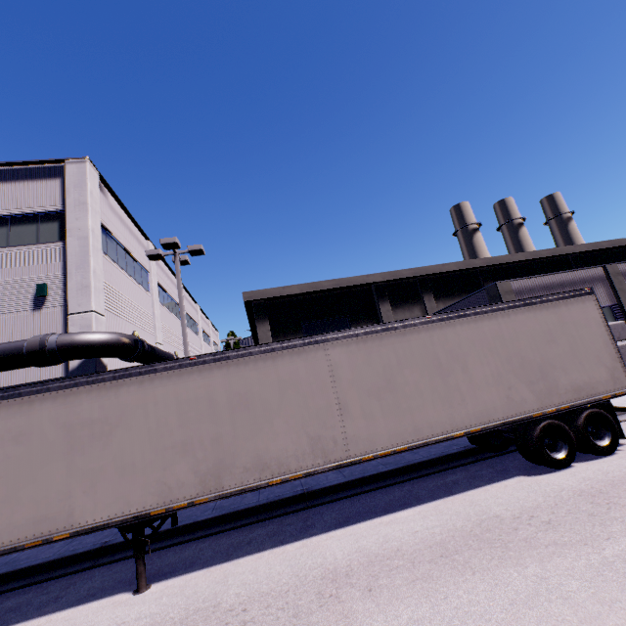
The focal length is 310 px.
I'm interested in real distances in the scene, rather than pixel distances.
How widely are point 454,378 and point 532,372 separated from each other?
2.08m

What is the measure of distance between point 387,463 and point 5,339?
15.1 metres

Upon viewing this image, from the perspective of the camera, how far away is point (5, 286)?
42.3ft

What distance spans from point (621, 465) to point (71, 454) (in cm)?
1130

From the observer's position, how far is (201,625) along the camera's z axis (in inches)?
175

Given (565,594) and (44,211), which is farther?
(44,211)

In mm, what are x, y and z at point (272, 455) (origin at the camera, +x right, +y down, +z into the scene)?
(-826, 2897, 6371)

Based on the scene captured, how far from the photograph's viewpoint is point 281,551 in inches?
240

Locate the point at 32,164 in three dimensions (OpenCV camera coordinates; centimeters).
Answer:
(-1283, -678, 1433)

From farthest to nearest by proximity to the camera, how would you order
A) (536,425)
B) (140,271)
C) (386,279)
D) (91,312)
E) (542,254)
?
1. (542,254)
2. (386,279)
3. (140,271)
4. (91,312)
5. (536,425)

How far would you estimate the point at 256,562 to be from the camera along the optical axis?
5855mm

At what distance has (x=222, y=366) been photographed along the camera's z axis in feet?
21.9

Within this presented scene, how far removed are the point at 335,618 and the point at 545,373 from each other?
6981 mm

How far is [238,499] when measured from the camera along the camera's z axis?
9.05 m

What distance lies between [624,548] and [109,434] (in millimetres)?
8433

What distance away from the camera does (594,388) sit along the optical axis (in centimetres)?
777

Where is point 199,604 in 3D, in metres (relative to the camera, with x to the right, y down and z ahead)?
(-1.80, 4.61, 4.94)

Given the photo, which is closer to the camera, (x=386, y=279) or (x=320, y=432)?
(x=320, y=432)

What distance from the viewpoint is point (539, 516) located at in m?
5.45

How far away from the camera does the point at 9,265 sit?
43.0 ft

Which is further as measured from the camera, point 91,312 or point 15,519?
point 91,312

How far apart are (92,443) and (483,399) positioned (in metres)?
8.32

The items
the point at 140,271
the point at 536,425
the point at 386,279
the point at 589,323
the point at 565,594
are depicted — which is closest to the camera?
the point at 565,594
